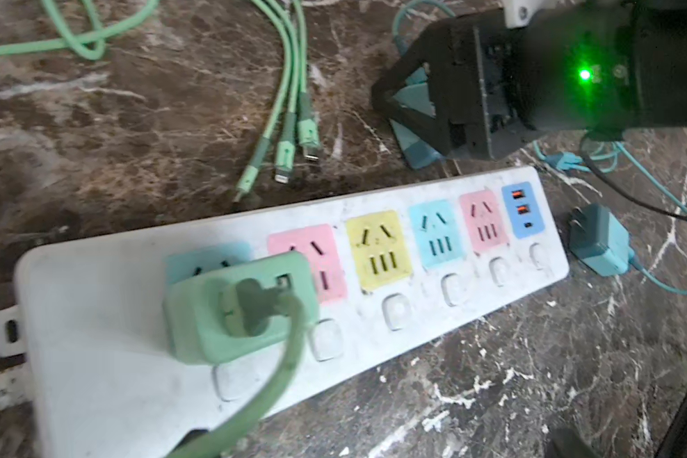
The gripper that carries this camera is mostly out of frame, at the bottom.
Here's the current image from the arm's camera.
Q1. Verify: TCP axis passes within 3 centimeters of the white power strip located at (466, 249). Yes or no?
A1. No

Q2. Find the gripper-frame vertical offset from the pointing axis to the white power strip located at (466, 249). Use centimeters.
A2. Move the gripper 6.3 centimeters down.

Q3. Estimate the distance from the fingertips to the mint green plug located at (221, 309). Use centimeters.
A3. approx 7.6 centimeters

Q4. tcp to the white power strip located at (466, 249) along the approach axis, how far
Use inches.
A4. 6.4 inches along the approach axis.

